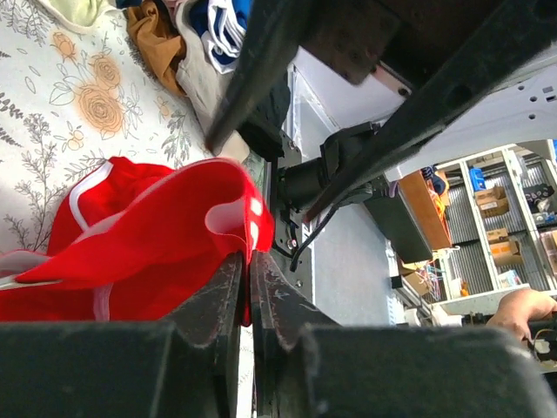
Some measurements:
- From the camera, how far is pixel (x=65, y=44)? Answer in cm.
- 29.4 cm
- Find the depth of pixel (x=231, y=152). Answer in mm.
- 444 mm
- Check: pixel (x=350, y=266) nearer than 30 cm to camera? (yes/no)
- no
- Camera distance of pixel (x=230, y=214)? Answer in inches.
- 5.5 in
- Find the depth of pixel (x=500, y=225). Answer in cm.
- 339.7 cm
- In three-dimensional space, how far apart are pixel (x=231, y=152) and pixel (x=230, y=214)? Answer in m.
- 0.314 m
